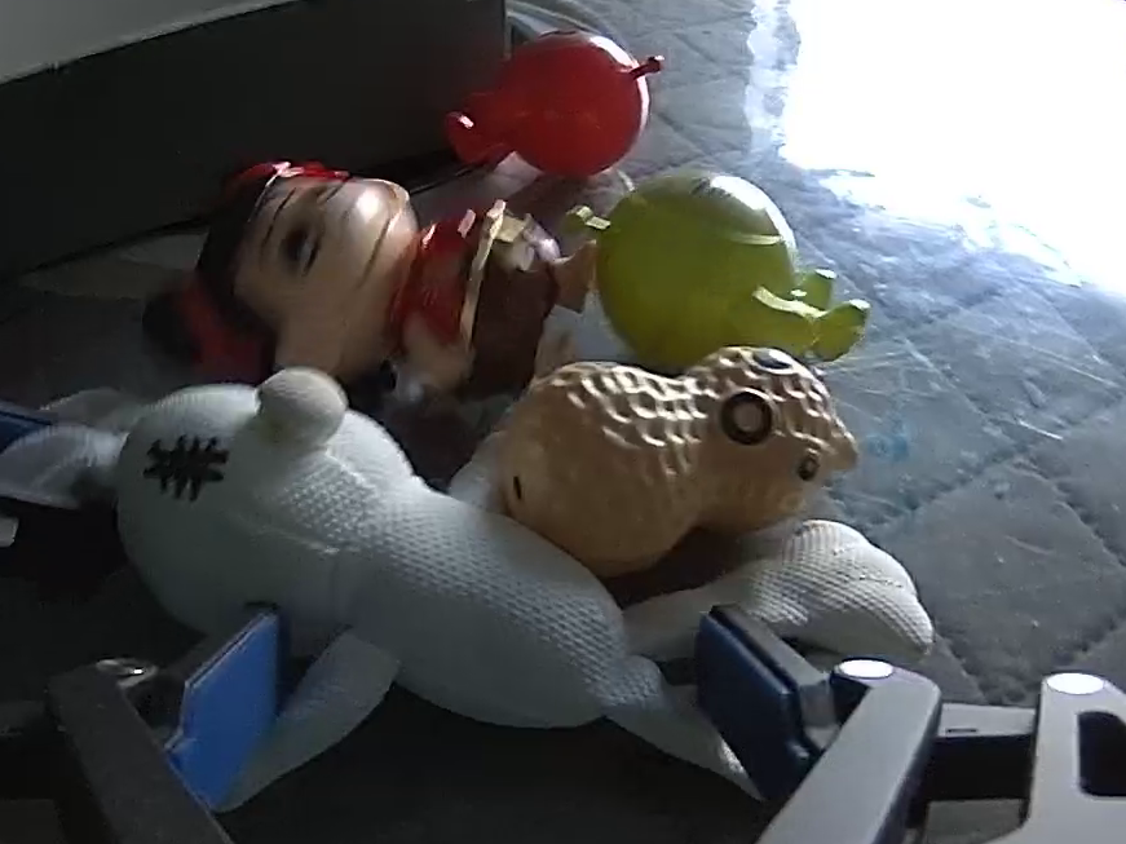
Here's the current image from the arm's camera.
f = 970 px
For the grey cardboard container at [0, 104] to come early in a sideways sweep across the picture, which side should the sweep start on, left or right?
left
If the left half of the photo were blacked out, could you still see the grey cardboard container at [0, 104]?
no
